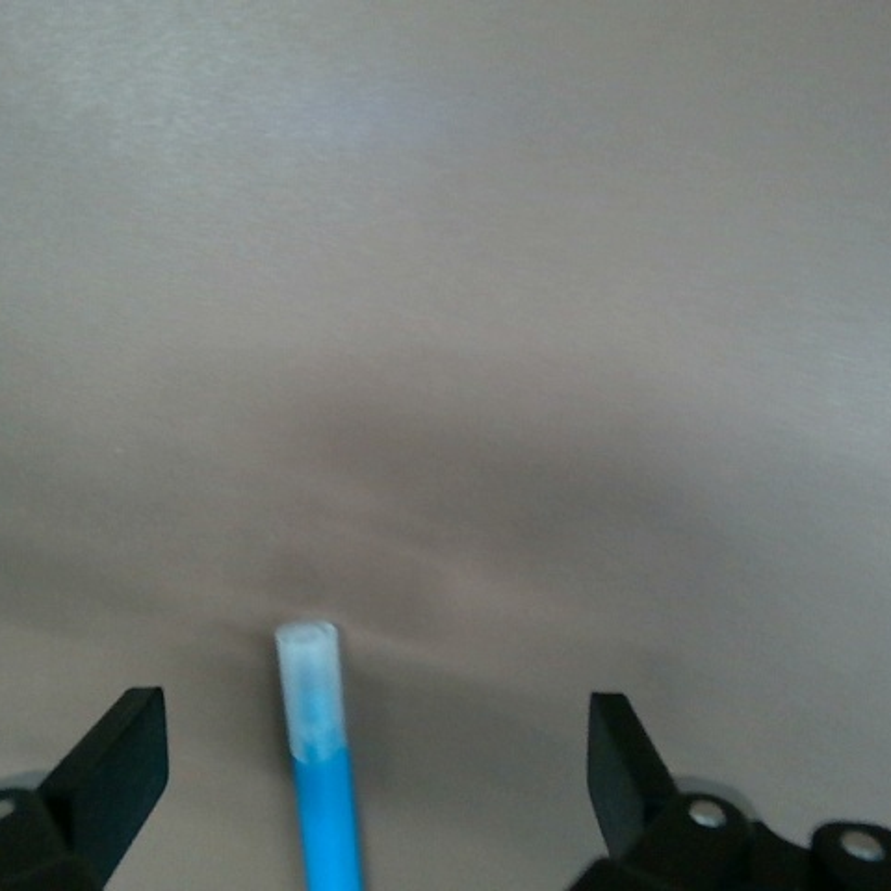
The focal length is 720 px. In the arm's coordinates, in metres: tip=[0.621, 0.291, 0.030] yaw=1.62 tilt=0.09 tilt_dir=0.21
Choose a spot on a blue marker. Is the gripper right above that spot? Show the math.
Blue marker: at (320, 789)
Spot straight below the gripper: (390, 641)
Gap right in the image ≈ -0.021 m
Gap up in the image ≈ -0.041 m
Image right, in the arm's axes = (cos(yaw), sin(yaw)) = (cos(1.62), sin(1.62)) = (-0.049, 0.999)
Image up, in the arm's axes = (-sin(yaw), cos(yaw)) = (-0.999, -0.049)
Move = gap right * image right + gap up * image up = -0.021 * (-0.049, 0.999) + (-0.041) * (-0.999, -0.049) = (0.042, -0.019) m
New position = tip + move = (0.621, 0.291) + (0.042, -0.019) = (0.663, 0.272) m
Length of the move = sqrt(0.042^2 + (-0.019)^2) = 0.046 m
Lined up (within 0.02 m)? 0.046 >= 0.02, so no
